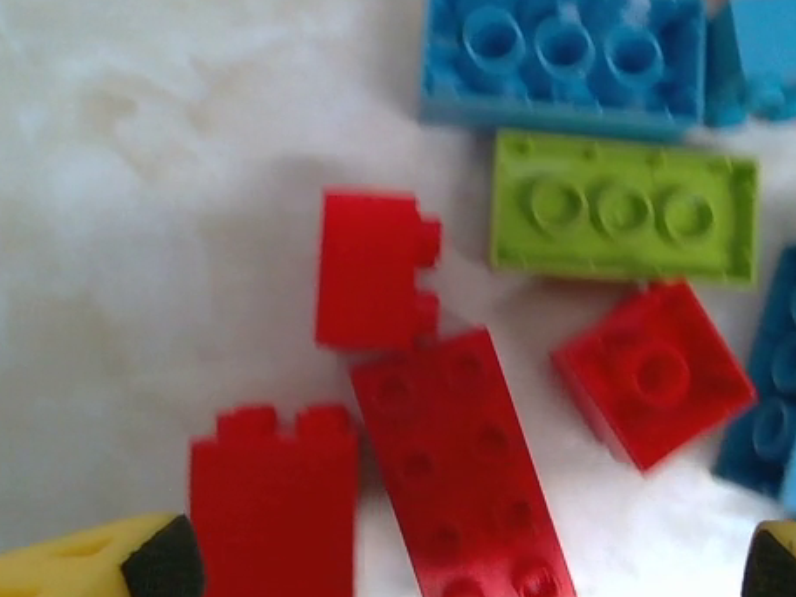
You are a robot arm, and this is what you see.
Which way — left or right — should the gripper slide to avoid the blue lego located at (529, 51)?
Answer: left
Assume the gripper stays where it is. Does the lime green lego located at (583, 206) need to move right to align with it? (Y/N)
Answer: N
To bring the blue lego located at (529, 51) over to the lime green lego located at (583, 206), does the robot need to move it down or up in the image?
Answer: down
